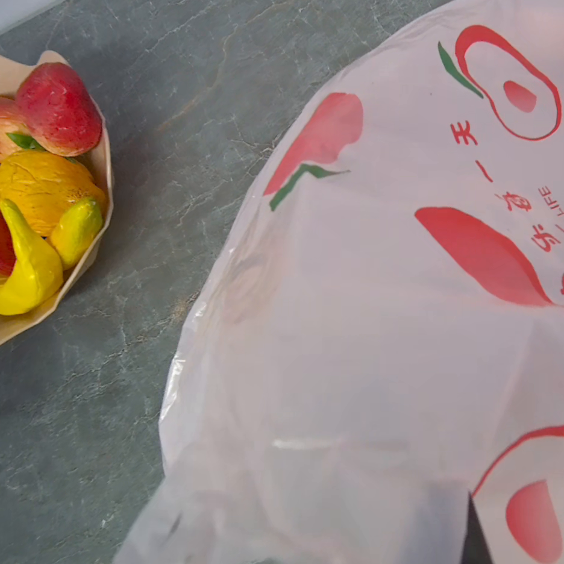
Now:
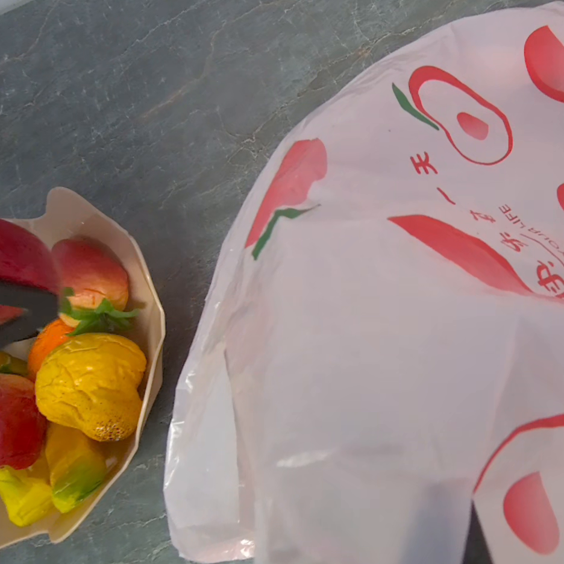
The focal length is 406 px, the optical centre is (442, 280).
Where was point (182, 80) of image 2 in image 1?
[194, 89]
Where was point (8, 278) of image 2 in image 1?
moved
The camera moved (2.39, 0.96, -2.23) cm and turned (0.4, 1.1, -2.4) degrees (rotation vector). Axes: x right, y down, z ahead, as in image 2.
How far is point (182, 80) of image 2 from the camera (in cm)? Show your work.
Same point in image 1: (194, 89)
Lens distortion: small, but non-square pixels can throw off triangulation
Estimated depth ≈ 40.0 cm
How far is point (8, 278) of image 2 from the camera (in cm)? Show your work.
Same point in image 1: it moved, so can't triangulate
Estimated depth ≈ 22.9 cm
